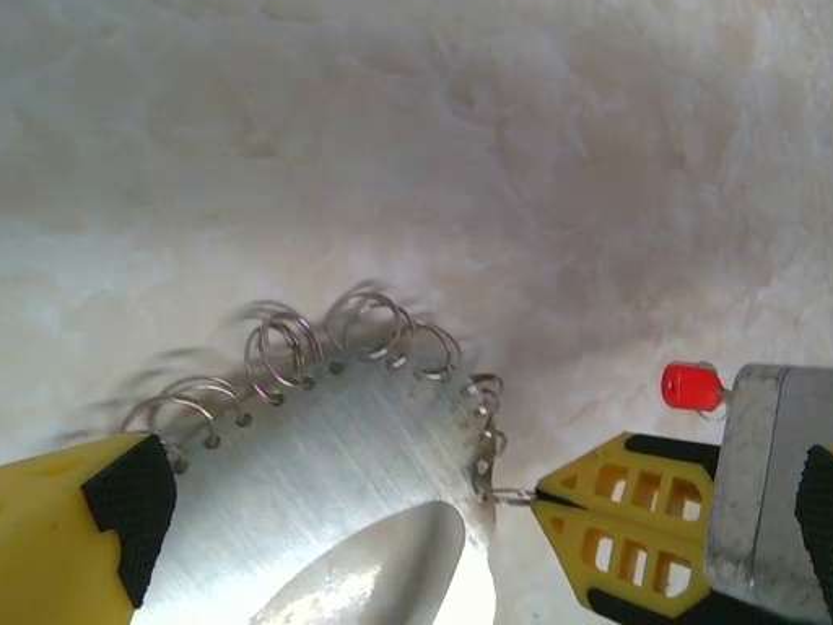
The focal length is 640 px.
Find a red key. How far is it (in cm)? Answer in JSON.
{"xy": [687, 386], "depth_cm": 33.1}
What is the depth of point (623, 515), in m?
0.181
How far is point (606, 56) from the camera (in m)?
0.311
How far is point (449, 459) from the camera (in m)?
0.227
